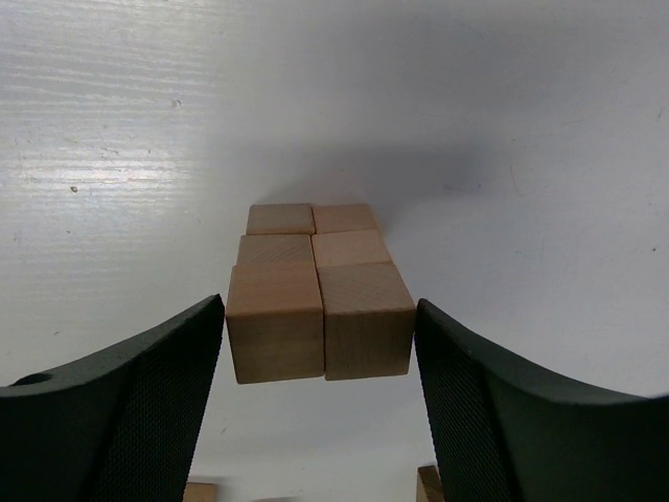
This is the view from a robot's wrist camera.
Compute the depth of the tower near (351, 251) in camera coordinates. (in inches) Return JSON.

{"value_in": 6.4}

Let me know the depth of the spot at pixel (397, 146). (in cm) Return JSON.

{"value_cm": 19.5}

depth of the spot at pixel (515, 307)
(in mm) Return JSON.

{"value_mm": 253}

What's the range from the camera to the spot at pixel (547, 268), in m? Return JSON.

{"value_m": 0.241}

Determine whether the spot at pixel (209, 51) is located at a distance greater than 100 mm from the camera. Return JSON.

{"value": true}

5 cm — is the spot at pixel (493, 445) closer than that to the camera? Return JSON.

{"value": false}

